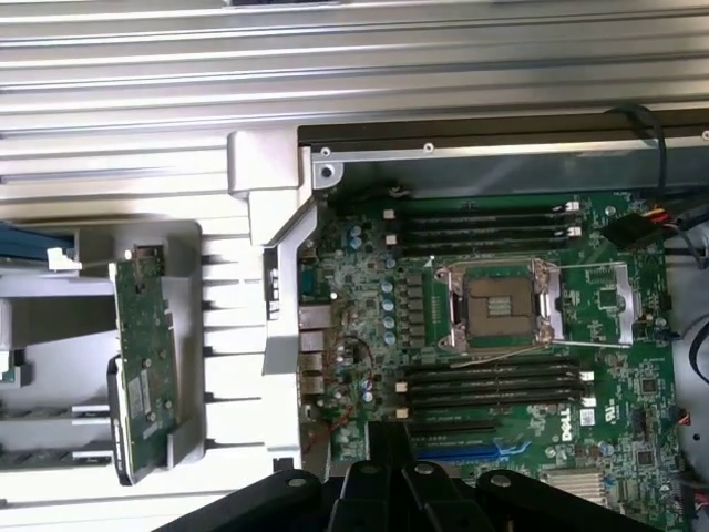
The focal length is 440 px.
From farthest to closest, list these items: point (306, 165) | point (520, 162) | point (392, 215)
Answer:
point (392, 215) → point (520, 162) → point (306, 165)

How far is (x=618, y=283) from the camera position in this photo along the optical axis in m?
0.306

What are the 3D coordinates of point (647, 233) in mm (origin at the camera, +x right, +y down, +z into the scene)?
(150, -19, 220)

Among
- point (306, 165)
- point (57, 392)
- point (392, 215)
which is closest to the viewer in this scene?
point (306, 165)

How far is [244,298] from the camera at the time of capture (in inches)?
14.83

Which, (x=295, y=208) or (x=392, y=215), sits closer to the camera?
(x=295, y=208)

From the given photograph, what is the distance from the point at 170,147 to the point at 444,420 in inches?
13.02

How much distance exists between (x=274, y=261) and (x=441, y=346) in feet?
0.607

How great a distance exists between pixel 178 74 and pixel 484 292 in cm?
32.5

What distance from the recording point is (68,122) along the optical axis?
0.383 meters

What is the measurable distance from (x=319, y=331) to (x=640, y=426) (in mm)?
268

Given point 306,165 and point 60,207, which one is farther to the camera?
point 60,207

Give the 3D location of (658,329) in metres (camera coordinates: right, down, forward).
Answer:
(0.252, 0.048, 0.356)

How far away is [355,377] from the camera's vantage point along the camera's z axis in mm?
354

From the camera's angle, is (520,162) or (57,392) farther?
(57,392)

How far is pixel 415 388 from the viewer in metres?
0.352

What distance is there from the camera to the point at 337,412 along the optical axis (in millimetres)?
353

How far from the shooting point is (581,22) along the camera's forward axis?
0.387m

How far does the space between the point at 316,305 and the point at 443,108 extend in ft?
0.679

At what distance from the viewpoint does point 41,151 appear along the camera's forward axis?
1.255 ft

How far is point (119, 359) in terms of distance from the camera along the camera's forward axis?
29.4cm

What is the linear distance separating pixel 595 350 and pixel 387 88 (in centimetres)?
28.4

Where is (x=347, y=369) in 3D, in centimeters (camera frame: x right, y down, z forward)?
(-0.5, 8.0, 35.3)
